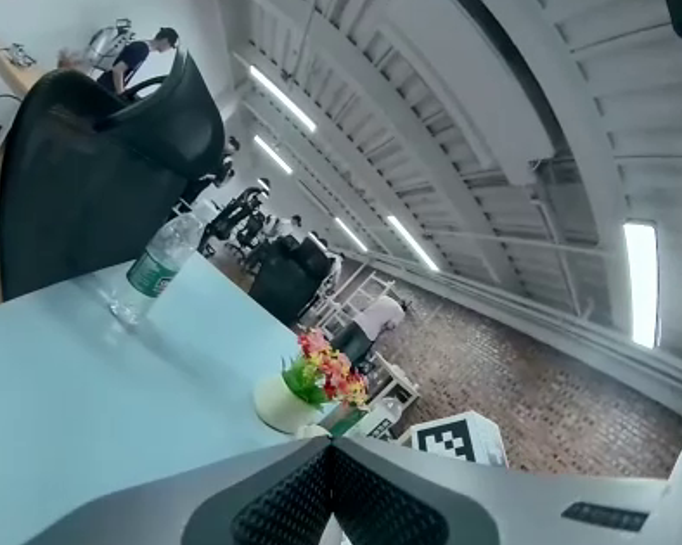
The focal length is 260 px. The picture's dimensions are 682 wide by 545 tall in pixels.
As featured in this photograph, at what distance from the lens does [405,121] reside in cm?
264.7

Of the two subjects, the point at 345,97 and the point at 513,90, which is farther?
the point at 345,97

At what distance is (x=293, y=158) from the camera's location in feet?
16.556

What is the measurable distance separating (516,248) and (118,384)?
145.79 inches

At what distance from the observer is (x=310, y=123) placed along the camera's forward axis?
3.344 meters

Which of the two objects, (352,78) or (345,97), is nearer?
(352,78)

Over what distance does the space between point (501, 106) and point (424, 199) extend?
8.165 ft

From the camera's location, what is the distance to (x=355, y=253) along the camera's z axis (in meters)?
5.703

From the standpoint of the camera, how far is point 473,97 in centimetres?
159.1

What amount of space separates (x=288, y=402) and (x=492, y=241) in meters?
3.471

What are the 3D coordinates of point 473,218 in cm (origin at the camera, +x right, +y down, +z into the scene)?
(162.3, -68.8, 303.7)

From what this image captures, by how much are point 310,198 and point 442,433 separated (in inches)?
213.05

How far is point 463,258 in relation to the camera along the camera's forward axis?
4196 millimetres

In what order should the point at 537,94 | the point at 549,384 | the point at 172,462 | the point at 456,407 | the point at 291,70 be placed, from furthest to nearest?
the point at 291,70 > the point at 456,407 > the point at 549,384 > the point at 537,94 > the point at 172,462

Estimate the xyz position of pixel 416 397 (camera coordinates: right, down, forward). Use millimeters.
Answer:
(1148, 1860, 3570)

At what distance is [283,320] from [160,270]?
1.309 m

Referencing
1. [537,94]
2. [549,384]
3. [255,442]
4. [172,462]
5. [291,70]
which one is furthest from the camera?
[291,70]

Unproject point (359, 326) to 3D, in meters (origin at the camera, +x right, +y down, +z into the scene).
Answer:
(0.199, 0.584, 2.794)

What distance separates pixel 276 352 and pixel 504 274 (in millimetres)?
3546

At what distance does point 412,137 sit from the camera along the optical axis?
2699 millimetres

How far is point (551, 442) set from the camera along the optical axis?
76.59 inches

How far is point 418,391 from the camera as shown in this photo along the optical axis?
364.6cm

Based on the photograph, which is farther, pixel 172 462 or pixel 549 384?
pixel 549 384
